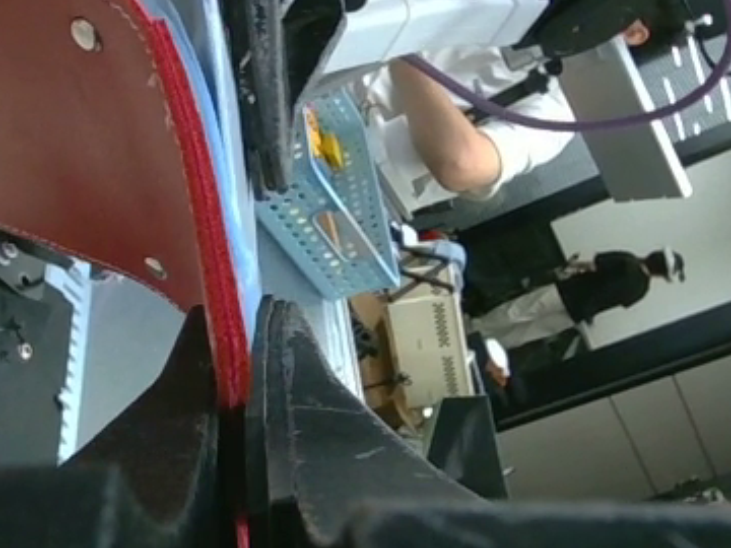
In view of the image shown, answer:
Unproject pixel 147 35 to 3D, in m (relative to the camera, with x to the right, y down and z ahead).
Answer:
(-0.031, -0.034, 0.120)

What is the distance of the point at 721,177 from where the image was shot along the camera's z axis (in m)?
4.541

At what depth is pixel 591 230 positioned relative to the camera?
4.542 m

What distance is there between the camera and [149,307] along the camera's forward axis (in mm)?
589

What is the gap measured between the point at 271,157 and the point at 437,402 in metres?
2.875

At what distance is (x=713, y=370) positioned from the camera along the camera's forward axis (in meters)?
4.375

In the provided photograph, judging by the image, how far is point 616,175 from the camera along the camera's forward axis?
114.3 centimetres

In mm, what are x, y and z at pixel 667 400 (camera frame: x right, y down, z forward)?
(1404, 589, 4427)

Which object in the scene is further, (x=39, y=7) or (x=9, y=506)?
(x=39, y=7)

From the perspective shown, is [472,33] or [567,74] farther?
[567,74]

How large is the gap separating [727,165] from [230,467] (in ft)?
15.875

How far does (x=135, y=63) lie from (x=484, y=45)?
427 millimetres

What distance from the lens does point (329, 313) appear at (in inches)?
38.14

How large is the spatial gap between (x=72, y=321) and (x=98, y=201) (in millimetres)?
366

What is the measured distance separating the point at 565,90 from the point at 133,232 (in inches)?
40.61

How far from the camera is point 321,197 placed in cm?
83.4

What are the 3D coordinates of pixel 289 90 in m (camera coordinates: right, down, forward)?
(-0.018, -0.041, 0.194)

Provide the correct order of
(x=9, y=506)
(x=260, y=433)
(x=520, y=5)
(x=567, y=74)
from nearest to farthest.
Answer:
(x=9, y=506)
(x=260, y=433)
(x=520, y=5)
(x=567, y=74)

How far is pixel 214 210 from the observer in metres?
0.113

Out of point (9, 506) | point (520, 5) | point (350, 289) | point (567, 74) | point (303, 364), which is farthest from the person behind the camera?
point (567, 74)

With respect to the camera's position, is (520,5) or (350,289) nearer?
(520,5)

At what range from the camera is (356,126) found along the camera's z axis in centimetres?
111.2

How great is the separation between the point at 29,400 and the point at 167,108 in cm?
35.0
